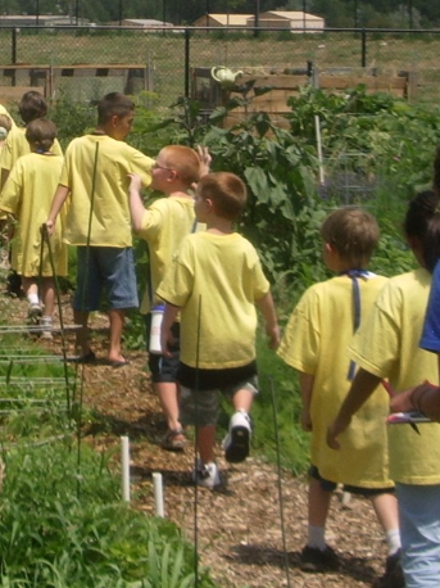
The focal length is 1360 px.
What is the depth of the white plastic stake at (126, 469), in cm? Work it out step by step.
Edges: (124, 435), (125, 503)
Actual size ≈ 22.0 cm
Size in the image = √((125 − 124)² + (503 − 435)²) = 68 px
Depth = focal length × actual size ÷ size in the image = 1360 × 22.0 ÷ 68 = 440.0 cm
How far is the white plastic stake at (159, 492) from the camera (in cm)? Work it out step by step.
Edges: (157, 471), (160, 518)
Actual size ≈ 15.4 cm
Size in the image = √((160 − 157)² + (518 − 471)²) = 47 px
Depth = focal length × actual size ÷ size in the image = 1360 × 15.4 ÷ 47 = 445.6 cm
